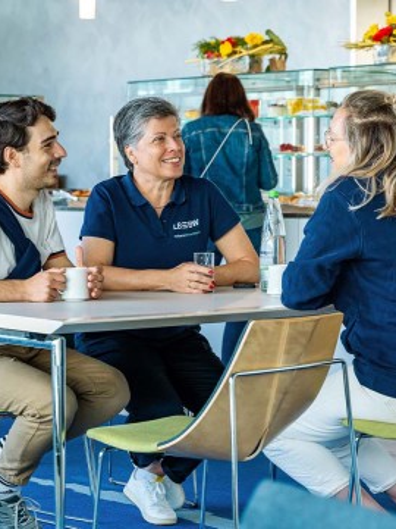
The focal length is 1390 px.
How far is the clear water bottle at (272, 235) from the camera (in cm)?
420.7
